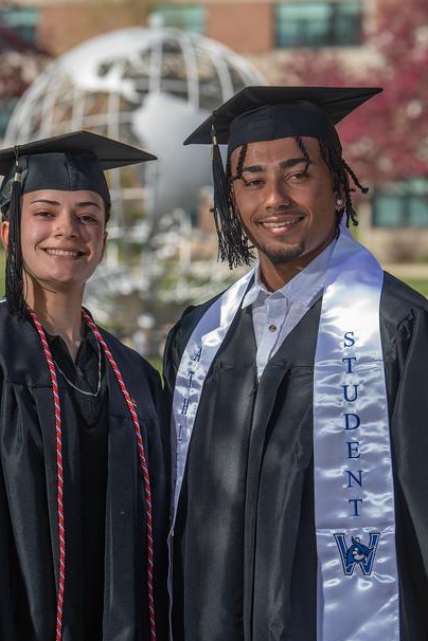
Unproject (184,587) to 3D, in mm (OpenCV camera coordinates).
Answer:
(-62, 572, 2874)

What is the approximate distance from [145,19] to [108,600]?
34.6 metres

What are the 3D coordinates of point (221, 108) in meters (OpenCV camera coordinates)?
(0.02, -0.48, 3.06)

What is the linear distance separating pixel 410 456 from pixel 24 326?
2.89ft

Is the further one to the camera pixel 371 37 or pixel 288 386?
pixel 371 37

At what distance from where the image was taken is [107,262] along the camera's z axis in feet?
44.5

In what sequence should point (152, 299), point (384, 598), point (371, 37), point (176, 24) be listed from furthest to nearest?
point (176, 24) > point (371, 37) > point (152, 299) > point (384, 598)

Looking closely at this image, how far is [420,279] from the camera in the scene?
31.1m

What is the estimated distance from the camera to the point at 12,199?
3.06 m

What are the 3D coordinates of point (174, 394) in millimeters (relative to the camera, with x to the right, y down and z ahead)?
(-90, 167, 3064)

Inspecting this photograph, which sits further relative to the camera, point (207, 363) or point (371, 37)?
point (371, 37)

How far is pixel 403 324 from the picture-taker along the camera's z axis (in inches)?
110

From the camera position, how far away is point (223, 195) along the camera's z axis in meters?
3.16

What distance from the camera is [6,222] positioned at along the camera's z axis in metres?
3.12

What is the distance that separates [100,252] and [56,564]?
723mm

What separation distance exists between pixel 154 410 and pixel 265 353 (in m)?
0.32

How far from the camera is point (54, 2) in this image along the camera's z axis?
41.8m

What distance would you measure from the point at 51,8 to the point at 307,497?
40.7 metres

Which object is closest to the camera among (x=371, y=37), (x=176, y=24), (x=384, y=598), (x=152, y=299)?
(x=384, y=598)

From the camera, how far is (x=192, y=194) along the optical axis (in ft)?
40.7

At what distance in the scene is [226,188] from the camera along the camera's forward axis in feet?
10.3

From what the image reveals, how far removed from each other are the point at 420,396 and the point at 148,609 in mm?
768
